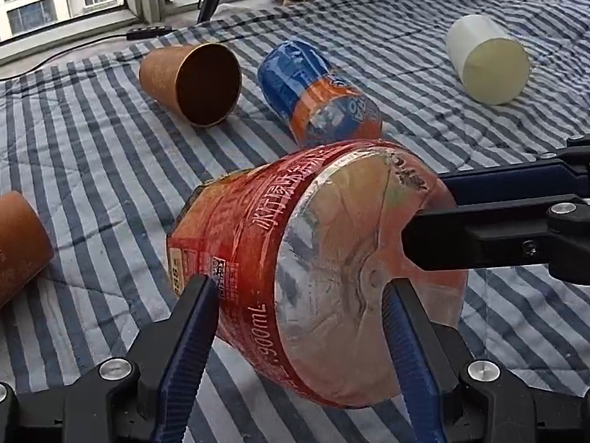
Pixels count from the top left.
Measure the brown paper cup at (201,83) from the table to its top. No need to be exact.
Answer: Approximately 6 centimeters
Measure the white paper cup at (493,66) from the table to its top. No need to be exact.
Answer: Approximately 7 centimeters
